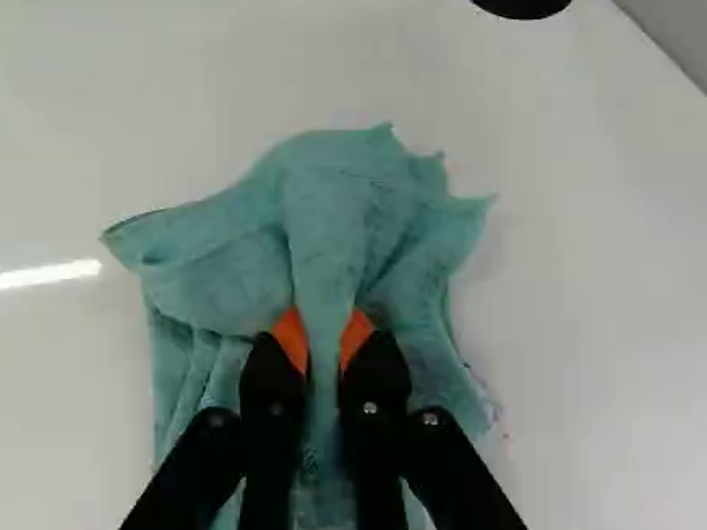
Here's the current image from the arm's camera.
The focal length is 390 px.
Question: As seen in the photo, which lies farther from the camera: the green towel seen at 354,209 or the spot at 625,339?
Answer: That's the spot at 625,339.

Question: How long would a straight line from the green towel seen at 354,209 to the spot at 143,217 be?
Answer: I get 4 inches.

Question: Report the depth value at the spot at 299,239.
Answer: 6 inches, roughly.

Question: Depth estimate for the spot at 269,8, please.
Answer: It's 11 inches away.

